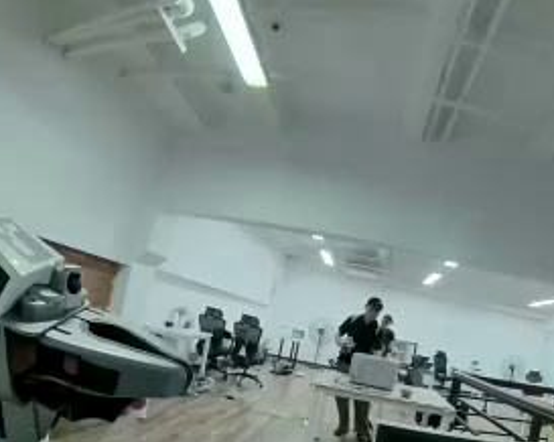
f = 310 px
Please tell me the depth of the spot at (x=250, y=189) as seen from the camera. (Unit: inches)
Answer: It's roughly 146.6 in from the lens.
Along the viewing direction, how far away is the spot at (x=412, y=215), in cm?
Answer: 303.1 cm from the camera.
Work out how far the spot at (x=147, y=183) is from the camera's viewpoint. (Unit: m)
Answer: Close to 3.955 m.
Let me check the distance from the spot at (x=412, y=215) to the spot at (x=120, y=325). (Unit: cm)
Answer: The distance is about 317.1 cm.
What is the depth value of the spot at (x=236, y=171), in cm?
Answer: About 385.2 cm.
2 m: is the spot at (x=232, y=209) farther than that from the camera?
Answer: Yes.
